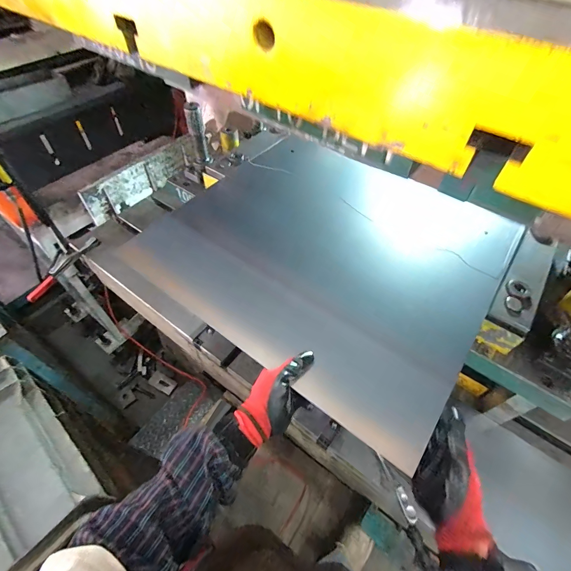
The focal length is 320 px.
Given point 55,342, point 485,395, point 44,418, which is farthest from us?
point 55,342

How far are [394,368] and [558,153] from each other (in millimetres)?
792

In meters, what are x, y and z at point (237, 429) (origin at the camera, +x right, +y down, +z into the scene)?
(-0.063, 0.186, 0.416)

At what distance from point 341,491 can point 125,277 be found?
3.528 ft

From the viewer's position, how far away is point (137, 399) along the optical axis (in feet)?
5.656

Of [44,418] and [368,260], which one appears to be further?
[368,260]

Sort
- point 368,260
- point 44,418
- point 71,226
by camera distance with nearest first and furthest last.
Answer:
1. point 44,418
2. point 368,260
3. point 71,226

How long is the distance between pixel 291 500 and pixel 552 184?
1.289 meters

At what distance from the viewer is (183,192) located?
2.858 ft

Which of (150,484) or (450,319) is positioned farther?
(450,319)

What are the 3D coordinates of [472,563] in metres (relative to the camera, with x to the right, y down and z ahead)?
(0.200, 0.298, 0.346)

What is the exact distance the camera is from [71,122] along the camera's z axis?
1.115m

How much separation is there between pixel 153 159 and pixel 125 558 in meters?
1.196

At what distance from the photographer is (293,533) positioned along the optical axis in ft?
3.530

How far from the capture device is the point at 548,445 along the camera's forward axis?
84.7cm

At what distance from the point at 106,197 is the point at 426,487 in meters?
1.214

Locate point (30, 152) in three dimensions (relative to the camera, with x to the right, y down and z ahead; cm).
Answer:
(-84.4, -44.1, 106.6)

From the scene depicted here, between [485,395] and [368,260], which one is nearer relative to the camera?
[485,395]

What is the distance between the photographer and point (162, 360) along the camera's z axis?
178.5 cm

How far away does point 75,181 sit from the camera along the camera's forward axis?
1.356 m

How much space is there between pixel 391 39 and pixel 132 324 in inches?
72.18

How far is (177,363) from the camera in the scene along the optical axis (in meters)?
1.772

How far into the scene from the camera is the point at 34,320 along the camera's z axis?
6.603ft
